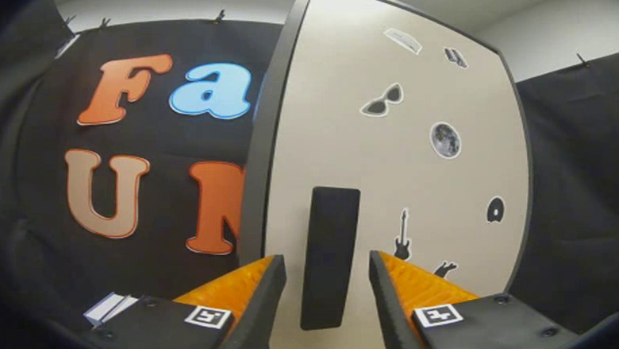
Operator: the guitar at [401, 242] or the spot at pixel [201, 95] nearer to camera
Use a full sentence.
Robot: From the camera's viewpoint, the closer of the guitar at [401, 242] and the spot at pixel [201, 95] is the guitar at [401, 242].
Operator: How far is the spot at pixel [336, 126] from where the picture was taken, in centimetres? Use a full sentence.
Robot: The depth of the spot at pixel [336, 126] is 24.0 centimetres.
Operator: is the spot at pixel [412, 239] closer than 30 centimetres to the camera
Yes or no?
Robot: yes
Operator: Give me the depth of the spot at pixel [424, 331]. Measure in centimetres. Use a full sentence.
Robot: Seen from the camera, the spot at pixel [424, 331] lies at a depth of 6.3 centimetres.
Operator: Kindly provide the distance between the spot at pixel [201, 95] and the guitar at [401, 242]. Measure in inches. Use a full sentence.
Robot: The spot at pixel [201, 95] and the guitar at [401, 242] sit about 31.3 inches from each other.
